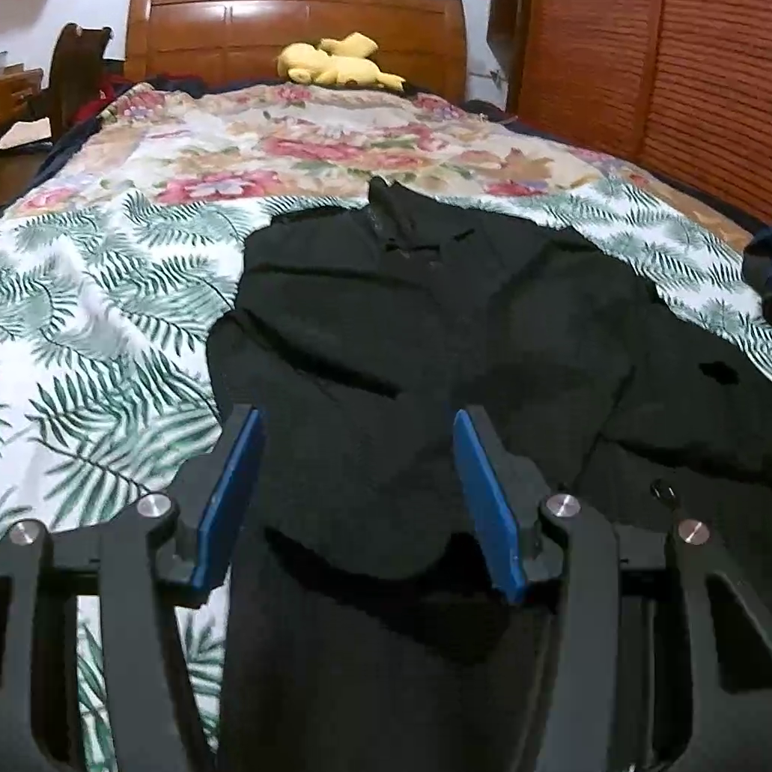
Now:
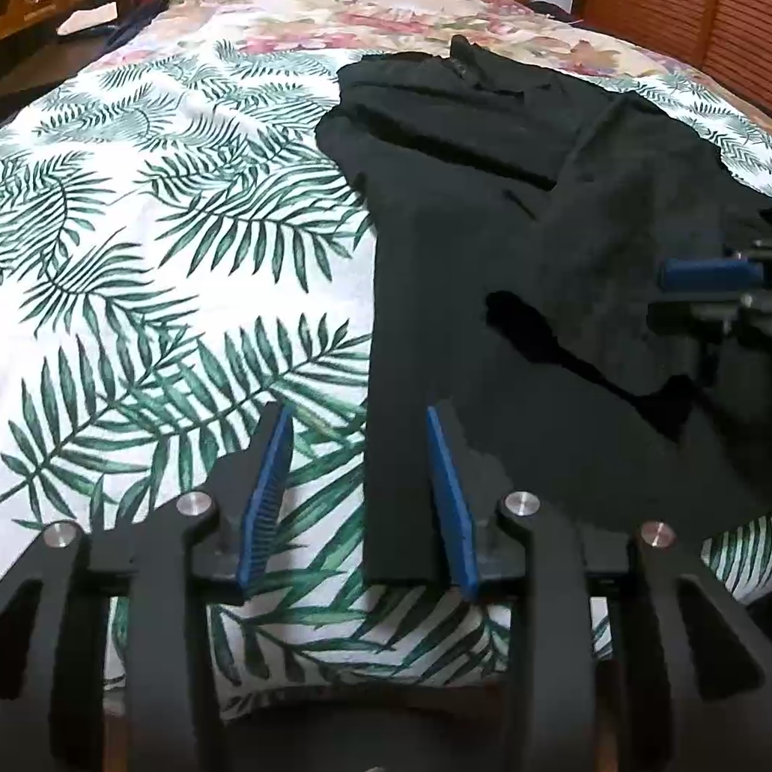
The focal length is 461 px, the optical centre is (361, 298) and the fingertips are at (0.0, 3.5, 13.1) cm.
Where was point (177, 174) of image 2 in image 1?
[65, 409]
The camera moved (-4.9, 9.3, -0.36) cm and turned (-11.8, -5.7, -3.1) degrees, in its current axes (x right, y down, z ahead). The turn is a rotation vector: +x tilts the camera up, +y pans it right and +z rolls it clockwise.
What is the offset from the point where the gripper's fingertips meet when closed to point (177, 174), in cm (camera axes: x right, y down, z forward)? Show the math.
In image 1: (65, 409)
Lens distortion: too large to triangulate
Depth by eye ≈ 29.0 cm
Right of the camera ≈ -12.6 cm
Down from the camera ≈ -8.5 cm
Offset = (right, down, depth) - fingertips = (-12.6, -8.5, 29.0) - (0.0, 3.5, 13.1) = (-12.6, -12.0, 15.9) cm
Would the fingertips close on that exact spot? no
